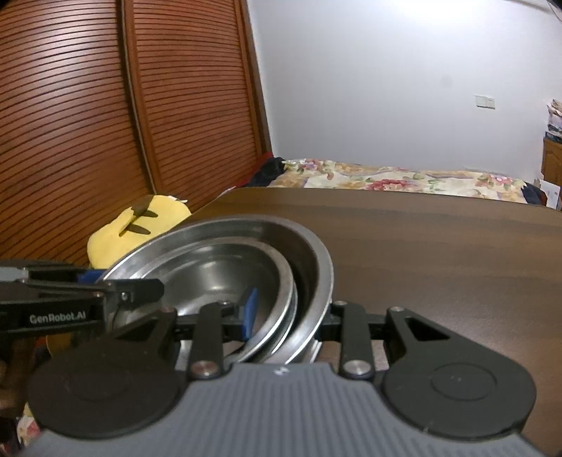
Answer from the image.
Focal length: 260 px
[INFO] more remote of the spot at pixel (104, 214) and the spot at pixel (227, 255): the spot at pixel (104, 214)
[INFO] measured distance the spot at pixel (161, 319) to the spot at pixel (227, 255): 0.1 m
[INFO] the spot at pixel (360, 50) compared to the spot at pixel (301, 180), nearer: the spot at pixel (301, 180)
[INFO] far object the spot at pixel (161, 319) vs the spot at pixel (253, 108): the spot at pixel (253, 108)
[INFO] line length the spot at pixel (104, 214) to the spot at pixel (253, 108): 0.9 m
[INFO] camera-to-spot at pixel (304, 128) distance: 2.2 m
